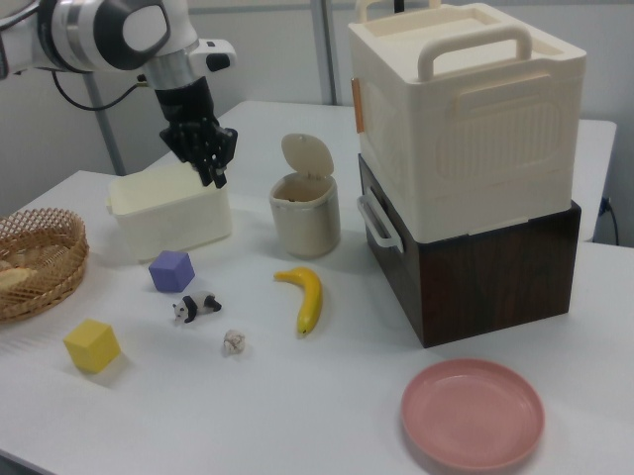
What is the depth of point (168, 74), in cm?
81.0
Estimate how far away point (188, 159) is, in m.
0.947
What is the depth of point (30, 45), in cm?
73.6
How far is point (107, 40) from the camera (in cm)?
69.6
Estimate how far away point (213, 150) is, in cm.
91.4
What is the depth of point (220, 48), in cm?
82.9
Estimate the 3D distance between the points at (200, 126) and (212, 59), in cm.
10.1
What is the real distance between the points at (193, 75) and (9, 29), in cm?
22.7
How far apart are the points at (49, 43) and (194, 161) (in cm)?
27.2
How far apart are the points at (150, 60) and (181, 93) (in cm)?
6.0
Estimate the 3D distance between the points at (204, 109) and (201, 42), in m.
0.093
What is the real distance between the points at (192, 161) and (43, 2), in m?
0.299
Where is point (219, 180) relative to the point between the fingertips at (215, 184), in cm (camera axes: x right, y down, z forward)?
1.0, -0.4, -2.1
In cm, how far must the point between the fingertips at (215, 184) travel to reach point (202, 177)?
2.4
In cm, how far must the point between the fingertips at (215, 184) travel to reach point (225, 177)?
2.7
